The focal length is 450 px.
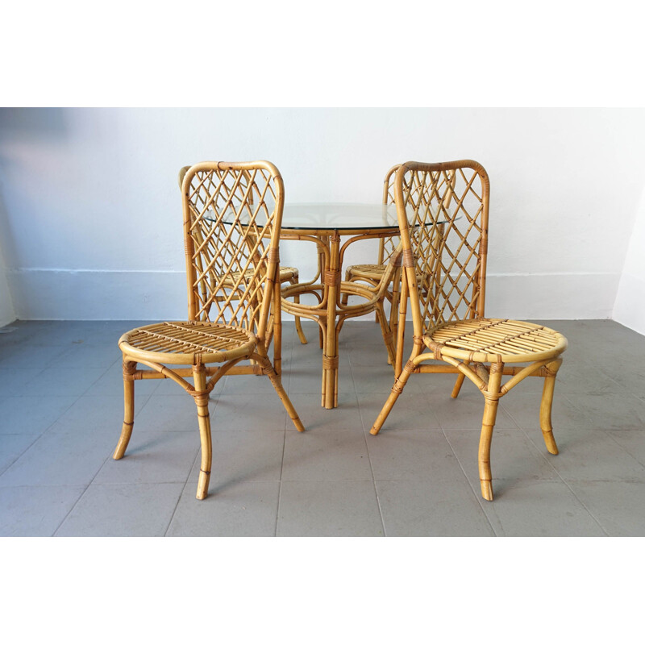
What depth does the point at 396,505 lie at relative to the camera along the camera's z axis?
4.58 feet

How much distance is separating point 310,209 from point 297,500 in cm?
138

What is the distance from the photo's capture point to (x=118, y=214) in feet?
9.42

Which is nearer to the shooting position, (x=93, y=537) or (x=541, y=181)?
(x=93, y=537)

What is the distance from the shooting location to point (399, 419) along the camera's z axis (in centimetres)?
189

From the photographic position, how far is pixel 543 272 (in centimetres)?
306

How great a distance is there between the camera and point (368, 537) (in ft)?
4.19

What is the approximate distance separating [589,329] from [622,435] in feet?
4.50

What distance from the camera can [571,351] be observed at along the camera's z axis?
258 cm

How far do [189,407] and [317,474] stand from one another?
72cm

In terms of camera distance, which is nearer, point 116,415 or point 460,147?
point 116,415

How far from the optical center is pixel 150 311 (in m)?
3.05

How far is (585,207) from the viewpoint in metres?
2.96

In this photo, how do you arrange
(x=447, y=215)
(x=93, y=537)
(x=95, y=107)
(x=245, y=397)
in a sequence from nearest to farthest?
1. (x=93, y=537)
2. (x=447, y=215)
3. (x=245, y=397)
4. (x=95, y=107)

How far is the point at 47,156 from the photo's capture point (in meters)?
2.76

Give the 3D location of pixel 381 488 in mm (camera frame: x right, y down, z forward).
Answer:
(194, 544, 1471)

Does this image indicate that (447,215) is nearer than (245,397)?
Yes

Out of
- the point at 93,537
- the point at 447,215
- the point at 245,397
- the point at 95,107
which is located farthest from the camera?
the point at 95,107

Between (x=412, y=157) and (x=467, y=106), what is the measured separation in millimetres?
429

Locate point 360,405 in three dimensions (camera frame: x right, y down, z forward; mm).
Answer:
(171, 369, 2000)

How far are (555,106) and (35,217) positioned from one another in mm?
3341

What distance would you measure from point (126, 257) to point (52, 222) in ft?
1.65

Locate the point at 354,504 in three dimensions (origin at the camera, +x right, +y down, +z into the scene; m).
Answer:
(0.10, 0.57, 1.40)
